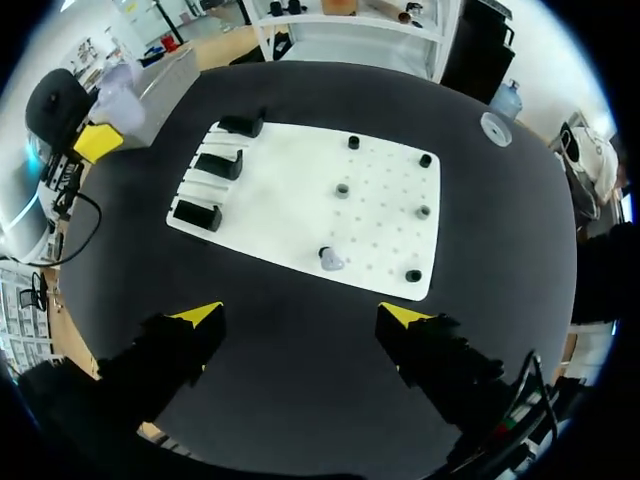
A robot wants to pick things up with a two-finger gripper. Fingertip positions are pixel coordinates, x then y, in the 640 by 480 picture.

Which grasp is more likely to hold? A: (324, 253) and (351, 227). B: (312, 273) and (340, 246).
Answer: B

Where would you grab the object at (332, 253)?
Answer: [[313, 277], [346, 250]]

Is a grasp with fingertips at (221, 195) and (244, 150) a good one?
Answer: Yes

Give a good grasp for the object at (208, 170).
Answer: [[217, 187], [233, 155]]

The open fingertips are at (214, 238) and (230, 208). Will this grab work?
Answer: Yes

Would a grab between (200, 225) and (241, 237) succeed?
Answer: Yes

